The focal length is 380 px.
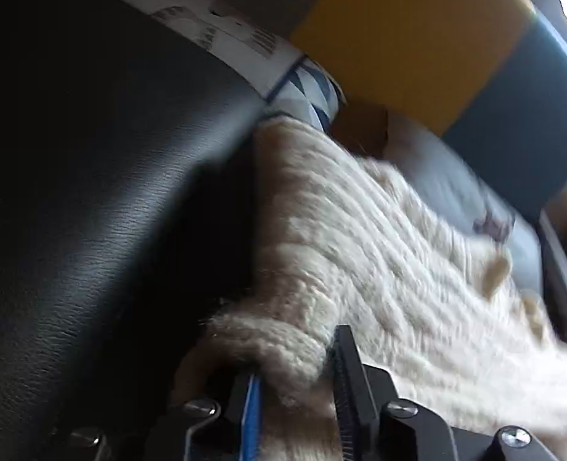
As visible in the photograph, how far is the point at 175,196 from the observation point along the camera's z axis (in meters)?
0.143

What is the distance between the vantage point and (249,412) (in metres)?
0.081

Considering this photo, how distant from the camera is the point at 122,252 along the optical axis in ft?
0.375

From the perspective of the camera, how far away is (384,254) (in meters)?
0.166

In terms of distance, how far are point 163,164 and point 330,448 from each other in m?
0.122

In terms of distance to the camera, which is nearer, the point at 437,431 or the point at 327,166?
the point at 437,431

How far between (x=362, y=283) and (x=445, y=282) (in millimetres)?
87

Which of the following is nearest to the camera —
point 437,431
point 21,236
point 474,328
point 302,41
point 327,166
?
point 437,431

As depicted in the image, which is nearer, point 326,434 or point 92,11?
point 326,434

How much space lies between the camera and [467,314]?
0.675ft

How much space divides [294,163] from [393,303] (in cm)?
7.5

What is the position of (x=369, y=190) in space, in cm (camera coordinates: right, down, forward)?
(4.2, -2.0, 18.3)

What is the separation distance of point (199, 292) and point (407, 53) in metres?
0.739

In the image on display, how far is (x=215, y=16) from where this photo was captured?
0.503m

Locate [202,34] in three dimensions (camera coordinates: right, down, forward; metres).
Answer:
(-0.114, -0.272, 0.468)

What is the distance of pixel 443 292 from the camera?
197 millimetres

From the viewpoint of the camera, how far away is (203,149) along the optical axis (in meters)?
0.168

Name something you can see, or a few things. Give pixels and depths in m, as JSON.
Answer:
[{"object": "cream knitted sweater", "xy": [397, 248], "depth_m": 0.178}]
